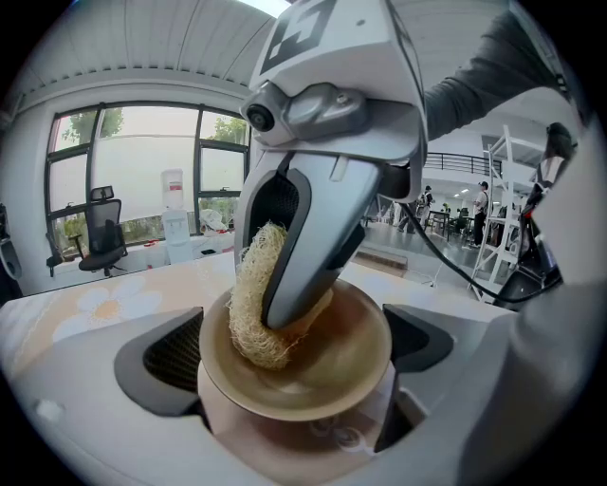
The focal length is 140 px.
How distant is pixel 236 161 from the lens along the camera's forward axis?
7.454 feet

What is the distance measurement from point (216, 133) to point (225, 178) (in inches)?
32.65

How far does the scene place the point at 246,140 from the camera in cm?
228.5

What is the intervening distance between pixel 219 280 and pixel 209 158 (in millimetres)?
2611

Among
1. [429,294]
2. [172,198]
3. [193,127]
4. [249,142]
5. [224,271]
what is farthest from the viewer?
[249,142]

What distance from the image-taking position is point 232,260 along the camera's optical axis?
283 millimetres

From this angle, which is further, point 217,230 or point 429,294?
point 217,230

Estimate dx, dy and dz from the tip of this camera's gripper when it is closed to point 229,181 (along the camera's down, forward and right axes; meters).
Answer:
(-1.086, 2.166, -1.252)

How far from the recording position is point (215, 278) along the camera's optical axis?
20.9 centimetres

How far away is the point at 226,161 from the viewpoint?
2.148m

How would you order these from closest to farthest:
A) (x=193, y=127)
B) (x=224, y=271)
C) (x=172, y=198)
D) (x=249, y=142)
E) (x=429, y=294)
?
(x=429, y=294), (x=224, y=271), (x=172, y=198), (x=193, y=127), (x=249, y=142)

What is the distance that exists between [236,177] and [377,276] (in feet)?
9.034

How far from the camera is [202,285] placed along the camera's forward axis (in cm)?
18.7

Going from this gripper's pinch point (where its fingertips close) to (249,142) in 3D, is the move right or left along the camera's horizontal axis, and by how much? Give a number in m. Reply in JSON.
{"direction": "left", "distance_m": 0.938}

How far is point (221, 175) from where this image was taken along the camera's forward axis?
2153 mm

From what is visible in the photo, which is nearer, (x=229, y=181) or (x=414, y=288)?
(x=414, y=288)

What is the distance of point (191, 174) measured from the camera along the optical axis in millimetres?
1807

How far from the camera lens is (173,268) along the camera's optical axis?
22.2 centimetres

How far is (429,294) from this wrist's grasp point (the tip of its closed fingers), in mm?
202

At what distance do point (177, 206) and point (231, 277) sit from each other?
185.6cm

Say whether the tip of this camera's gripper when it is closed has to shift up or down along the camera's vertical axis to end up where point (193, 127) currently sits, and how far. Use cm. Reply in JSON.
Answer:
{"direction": "up", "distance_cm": 185.6}

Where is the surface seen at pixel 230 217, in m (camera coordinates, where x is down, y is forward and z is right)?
(-0.407, 2.438, -1.247)

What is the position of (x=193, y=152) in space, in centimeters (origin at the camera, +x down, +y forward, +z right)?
(-138.4, 173.4, -166.0)

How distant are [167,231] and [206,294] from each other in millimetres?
1830

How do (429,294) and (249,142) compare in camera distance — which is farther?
(249,142)

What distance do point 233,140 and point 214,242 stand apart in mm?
1835

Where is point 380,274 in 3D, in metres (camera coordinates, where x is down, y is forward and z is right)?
(0.064, 0.239, 0.150)
